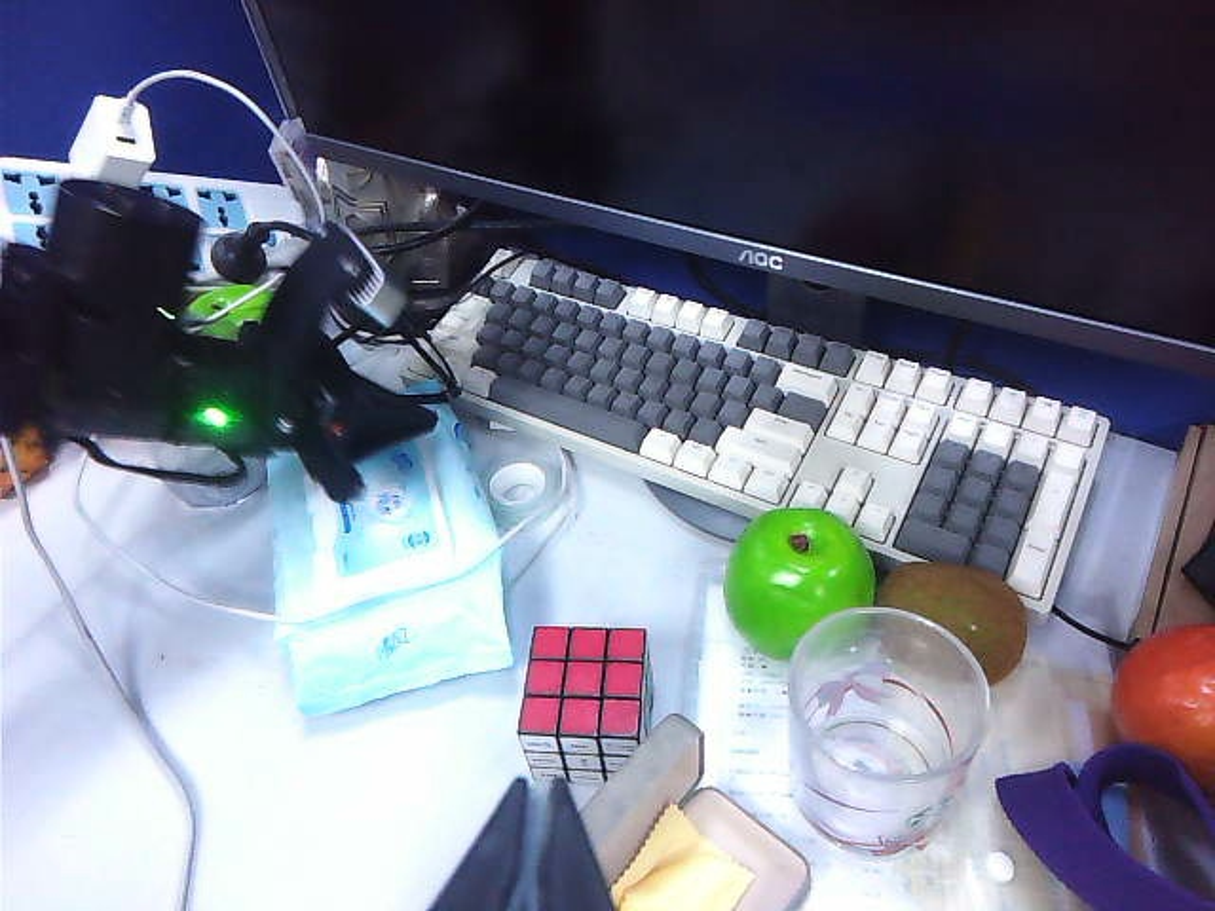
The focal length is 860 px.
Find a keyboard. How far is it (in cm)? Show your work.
Pixel: (748, 416)
Edges: (450, 311), (1080, 515)
Span in the image = sqrt((1080 - 450)^2 + (515 - 311)^2) = 662 px
Real span: about 43.3 cm
Distance from the camera = focal length * real span / span in the image = 860 * 43.3 / 662 = 56.3 cm
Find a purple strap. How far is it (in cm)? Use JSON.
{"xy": [1052, 805], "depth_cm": 35.3}
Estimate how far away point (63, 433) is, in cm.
40.1
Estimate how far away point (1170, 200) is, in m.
0.318
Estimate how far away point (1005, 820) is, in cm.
39.7
